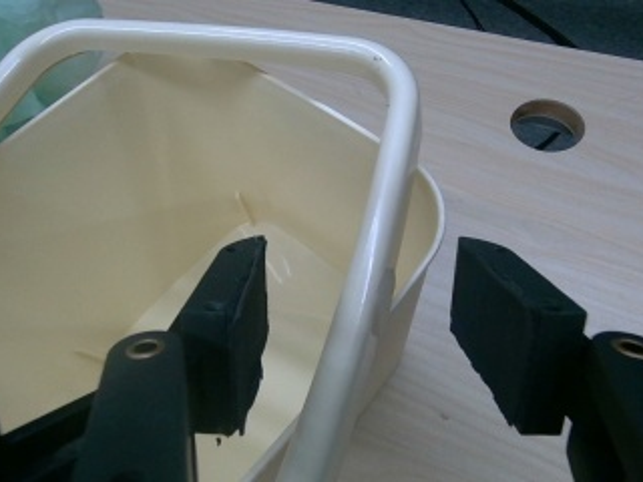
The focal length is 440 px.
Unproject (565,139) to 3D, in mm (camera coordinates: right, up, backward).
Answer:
(175, 73, -311)

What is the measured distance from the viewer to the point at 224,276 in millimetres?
85

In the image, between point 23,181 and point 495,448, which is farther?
point 495,448

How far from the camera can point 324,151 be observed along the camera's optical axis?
205 mm

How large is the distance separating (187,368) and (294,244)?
0.221 metres

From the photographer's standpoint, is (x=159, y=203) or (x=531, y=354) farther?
(x=159, y=203)

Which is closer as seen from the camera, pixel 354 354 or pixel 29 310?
pixel 354 354

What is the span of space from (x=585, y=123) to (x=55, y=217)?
34.0cm

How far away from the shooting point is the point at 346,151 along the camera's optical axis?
0.195 metres

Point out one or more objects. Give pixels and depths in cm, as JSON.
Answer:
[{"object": "bin", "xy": [99, 242], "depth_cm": 23.3}]

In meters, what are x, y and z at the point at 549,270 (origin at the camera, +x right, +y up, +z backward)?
(0.137, -0.017, -0.260)

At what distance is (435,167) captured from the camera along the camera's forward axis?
307mm

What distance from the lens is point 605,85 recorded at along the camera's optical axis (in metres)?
0.323

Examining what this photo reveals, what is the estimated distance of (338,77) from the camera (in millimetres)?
364

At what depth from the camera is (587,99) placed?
318 mm

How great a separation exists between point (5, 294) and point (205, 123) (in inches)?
4.97

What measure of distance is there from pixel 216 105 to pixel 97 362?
163 millimetres

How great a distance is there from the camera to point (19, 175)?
19.1 cm
